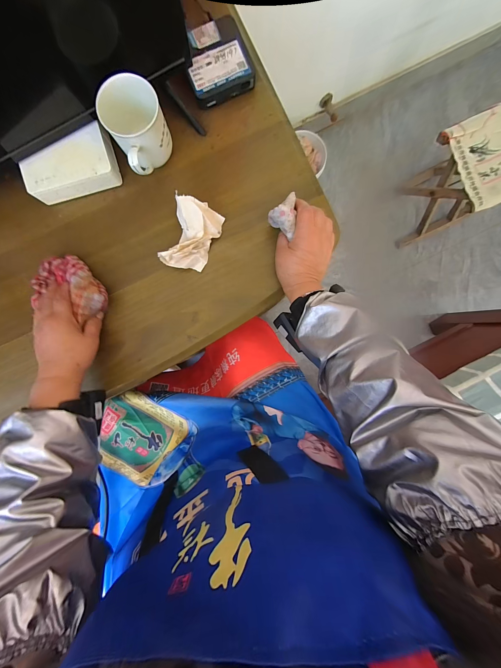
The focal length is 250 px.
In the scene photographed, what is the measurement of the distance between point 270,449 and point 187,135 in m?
0.506

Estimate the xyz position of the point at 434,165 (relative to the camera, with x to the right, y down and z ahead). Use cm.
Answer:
(68.4, -62.4, 92.8)

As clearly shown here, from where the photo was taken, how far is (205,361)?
571 millimetres

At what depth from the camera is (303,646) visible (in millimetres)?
128

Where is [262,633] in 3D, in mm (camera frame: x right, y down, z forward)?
(7, 161, 135)

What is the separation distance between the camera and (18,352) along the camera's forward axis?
0.420m

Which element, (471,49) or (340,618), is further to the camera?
(471,49)

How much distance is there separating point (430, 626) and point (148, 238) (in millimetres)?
495

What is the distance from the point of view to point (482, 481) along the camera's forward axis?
16.9 cm

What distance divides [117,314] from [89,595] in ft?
1.101

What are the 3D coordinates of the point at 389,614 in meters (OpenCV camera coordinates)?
(0.075, 0.151, 0.135)

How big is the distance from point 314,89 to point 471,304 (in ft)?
3.172

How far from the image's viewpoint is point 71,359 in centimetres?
34.0

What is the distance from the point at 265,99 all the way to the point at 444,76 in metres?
1.046

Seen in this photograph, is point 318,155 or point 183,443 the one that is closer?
point 183,443

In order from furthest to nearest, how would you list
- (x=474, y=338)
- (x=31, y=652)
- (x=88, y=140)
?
(x=474, y=338) > (x=88, y=140) > (x=31, y=652)

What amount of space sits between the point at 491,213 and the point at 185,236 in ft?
4.027

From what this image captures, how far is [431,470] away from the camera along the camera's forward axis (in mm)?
183

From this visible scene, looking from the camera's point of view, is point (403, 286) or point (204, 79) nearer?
point (204, 79)

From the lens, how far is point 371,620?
13.5cm

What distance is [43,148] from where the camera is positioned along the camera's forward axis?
1.205 feet

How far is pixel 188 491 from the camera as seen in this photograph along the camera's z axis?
0.340 meters

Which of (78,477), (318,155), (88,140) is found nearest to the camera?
(78,477)
